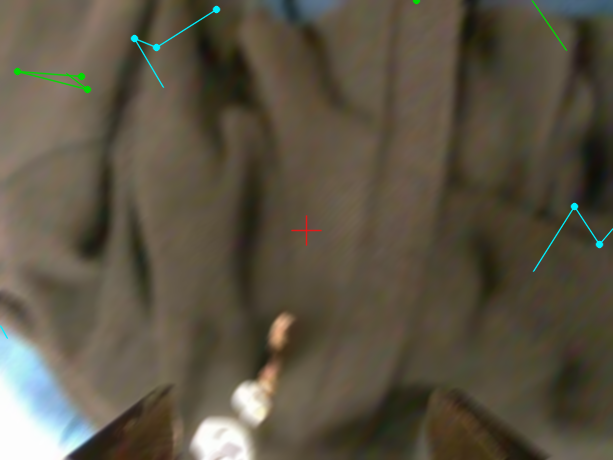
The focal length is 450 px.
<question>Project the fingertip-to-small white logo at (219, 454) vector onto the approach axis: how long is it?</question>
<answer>0.4 inches</answer>
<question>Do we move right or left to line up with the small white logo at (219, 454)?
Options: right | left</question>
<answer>left</answer>
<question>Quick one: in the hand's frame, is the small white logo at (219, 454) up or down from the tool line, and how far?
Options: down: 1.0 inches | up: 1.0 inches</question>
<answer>down: 1.0 inches</answer>
